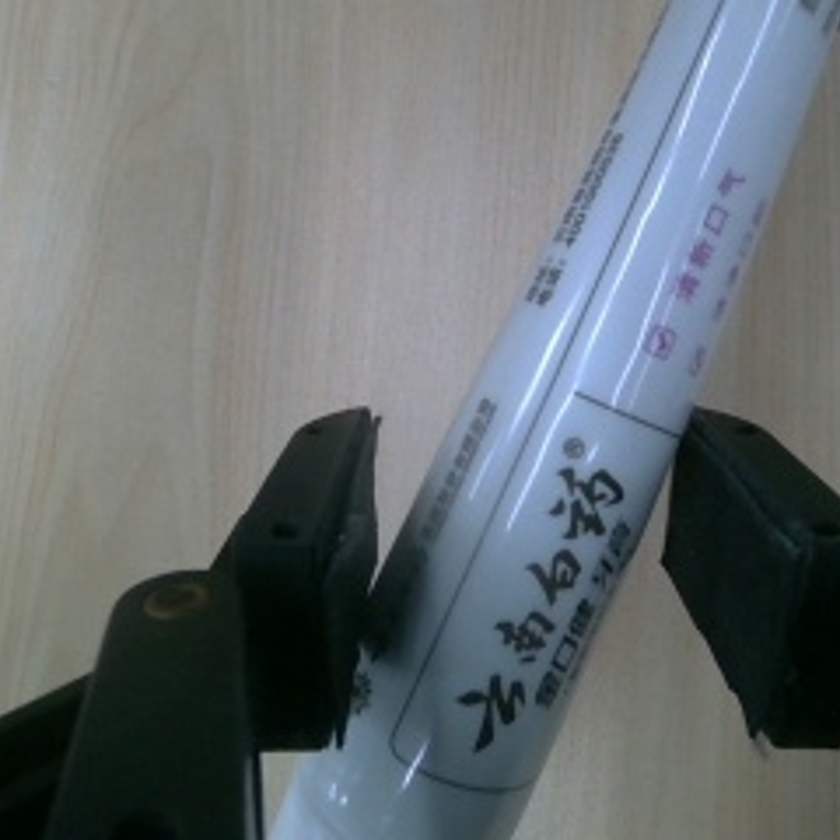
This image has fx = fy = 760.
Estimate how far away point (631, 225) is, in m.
0.082
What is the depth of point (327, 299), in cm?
17.6
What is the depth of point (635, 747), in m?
0.154
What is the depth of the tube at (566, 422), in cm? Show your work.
True size ≈ 2.3 cm
Endpoints: (478, 384), (667, 466)
Apparent size = sqrt((667 - 478)^2 + (466 - 384)^2) = 206 px
Depth = focal length * true size / apparent size = 760 * 2.3 / 206 = 8.5 cm
